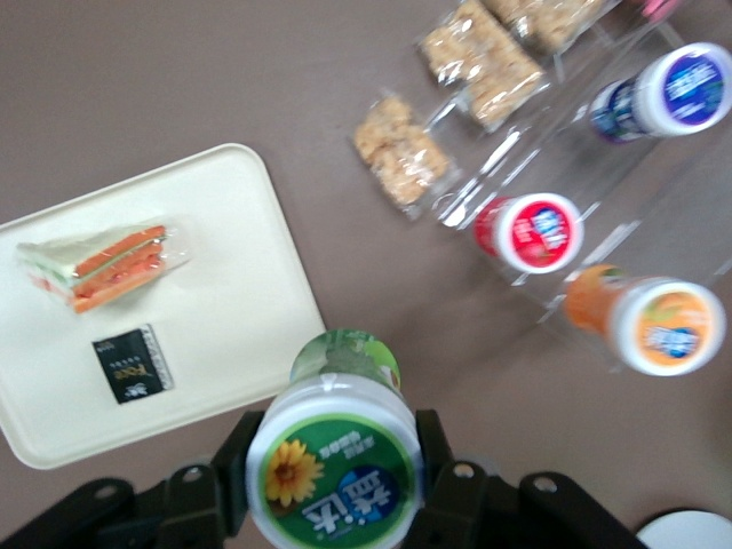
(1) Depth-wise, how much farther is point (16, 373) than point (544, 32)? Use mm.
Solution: 96 mm
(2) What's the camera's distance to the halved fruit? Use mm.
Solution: I can't find the halved fruit in this picture.
